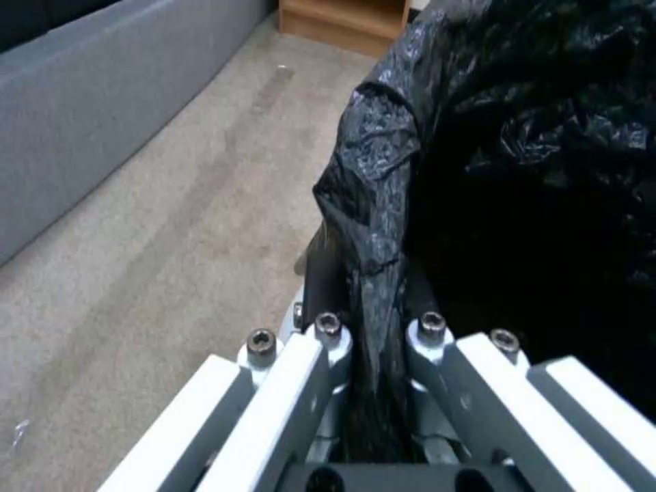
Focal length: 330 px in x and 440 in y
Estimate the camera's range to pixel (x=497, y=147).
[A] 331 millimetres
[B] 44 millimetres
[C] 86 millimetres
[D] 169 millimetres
[D] 169 millimetres
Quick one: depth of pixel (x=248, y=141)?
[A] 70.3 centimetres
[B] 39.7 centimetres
[A] 70.3 centimetres
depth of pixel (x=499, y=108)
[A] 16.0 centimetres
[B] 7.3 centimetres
[A] 16.0 centimetres
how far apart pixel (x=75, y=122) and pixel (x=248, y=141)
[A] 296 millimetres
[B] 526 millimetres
[A] 296 millimetres
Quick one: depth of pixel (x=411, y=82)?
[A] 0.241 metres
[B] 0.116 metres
[B] 0.116 metres
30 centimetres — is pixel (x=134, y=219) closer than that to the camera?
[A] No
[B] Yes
[A] No
